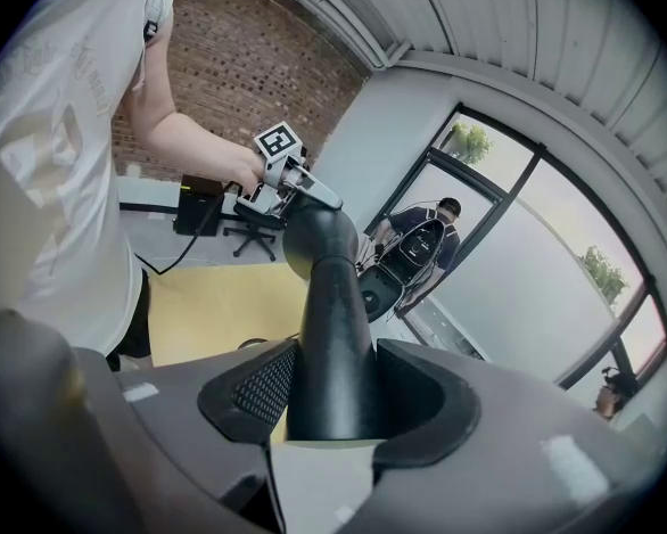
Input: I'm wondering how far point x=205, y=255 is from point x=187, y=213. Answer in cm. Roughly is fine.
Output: About 46 centimeters apart.
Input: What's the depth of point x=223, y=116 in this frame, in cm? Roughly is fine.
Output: I'd say 116 centimeters.
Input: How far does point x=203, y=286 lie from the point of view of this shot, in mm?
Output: The depth is 518 millimeters.
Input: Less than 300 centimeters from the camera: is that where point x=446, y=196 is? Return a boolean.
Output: true
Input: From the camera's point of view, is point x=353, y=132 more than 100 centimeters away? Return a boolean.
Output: true
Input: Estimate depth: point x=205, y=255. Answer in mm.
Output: Approximately 1491 millimeters.
